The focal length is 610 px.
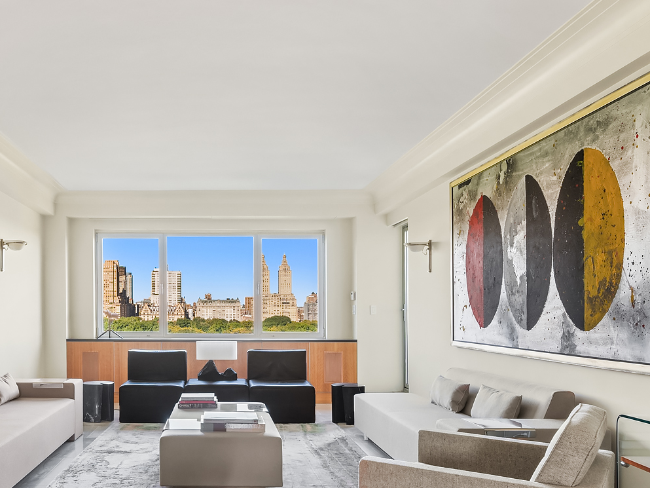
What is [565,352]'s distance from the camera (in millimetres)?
4227

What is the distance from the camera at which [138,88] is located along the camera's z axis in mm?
4373

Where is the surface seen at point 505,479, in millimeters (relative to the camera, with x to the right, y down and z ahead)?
(656, 874, 2322)

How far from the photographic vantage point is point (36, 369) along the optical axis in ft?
23.7

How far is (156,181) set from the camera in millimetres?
7342

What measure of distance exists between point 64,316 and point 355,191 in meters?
4.21

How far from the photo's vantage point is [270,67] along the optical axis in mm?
4174

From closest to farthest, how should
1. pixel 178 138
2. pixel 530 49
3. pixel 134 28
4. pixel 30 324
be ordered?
pixel 134 28 < pixel 530 49 < pixel 178 138 < pixel 30 324

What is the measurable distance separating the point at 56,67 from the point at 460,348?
421 centimetres

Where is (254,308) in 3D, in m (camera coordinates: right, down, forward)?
(-1.04, 0.94, 8.73)

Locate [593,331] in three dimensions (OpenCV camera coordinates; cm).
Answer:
(158, 54, 394)

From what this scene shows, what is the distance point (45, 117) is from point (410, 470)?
162 inches

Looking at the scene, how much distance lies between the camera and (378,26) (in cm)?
371

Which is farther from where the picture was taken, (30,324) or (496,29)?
(30,324)

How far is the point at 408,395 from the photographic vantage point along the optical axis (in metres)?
6.07

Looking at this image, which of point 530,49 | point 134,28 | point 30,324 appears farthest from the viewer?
point 30,324

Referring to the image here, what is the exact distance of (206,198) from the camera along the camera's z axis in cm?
813

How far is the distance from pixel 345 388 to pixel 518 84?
364 cm

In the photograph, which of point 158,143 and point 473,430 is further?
point 158,143

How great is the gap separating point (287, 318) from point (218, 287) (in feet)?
3.57

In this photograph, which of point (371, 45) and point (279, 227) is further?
point (279, 227)

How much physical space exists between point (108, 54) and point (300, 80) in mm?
1344

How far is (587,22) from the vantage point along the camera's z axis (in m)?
3.76
